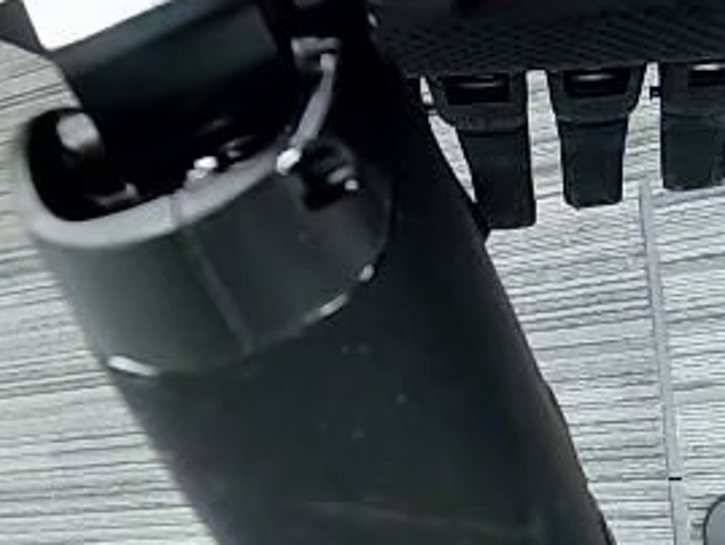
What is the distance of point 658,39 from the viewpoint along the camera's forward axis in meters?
0.066

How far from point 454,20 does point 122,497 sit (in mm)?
914

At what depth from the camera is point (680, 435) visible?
60.4 centimetres

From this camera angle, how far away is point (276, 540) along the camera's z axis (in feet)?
0.264

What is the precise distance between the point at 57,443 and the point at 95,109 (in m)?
0.981

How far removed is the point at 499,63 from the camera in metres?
0.071

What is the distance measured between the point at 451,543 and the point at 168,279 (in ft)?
0.131

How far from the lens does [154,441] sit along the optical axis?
78mm

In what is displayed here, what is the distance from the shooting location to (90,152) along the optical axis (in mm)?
74

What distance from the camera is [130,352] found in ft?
0.229

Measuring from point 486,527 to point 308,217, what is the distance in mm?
40

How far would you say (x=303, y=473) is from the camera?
2.98 inches

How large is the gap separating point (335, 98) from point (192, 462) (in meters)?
0.036

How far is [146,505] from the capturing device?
0.883 metres

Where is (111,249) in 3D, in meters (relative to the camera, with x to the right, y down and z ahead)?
(-0.018, -0.002, 0.065)

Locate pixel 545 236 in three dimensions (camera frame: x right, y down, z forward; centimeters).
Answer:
(16.1, -3.2, 69.9)

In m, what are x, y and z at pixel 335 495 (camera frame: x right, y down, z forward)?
(-0.002, 0.021, 0.077)

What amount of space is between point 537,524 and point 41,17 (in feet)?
0.218
